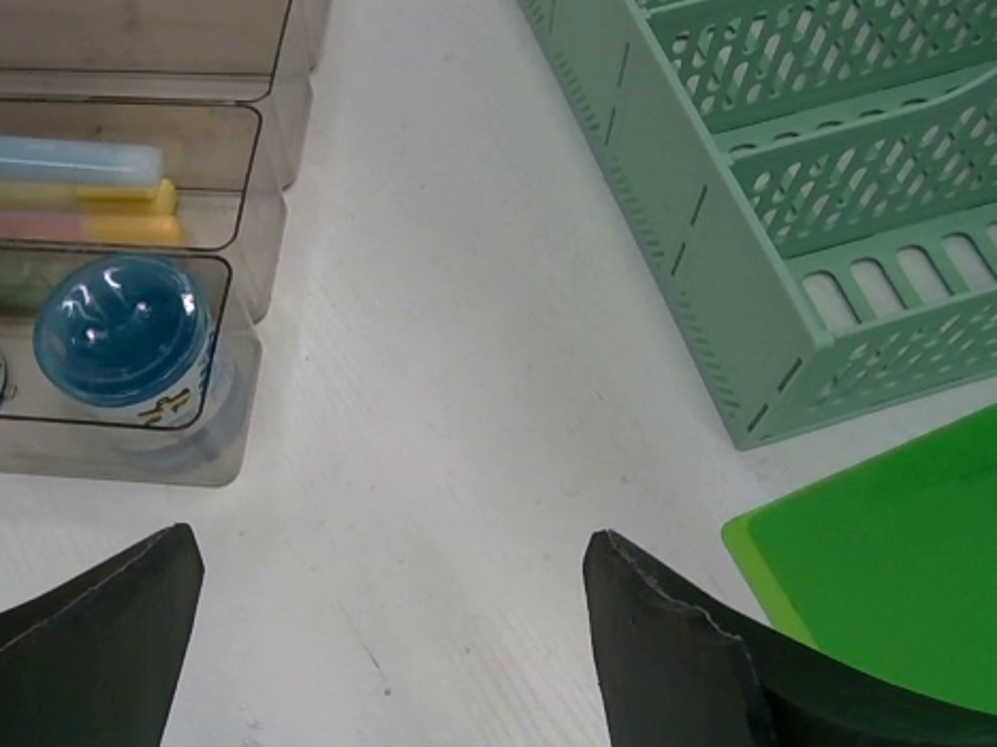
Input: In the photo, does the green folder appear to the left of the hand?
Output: nope
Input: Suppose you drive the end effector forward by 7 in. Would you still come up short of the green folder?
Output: nope
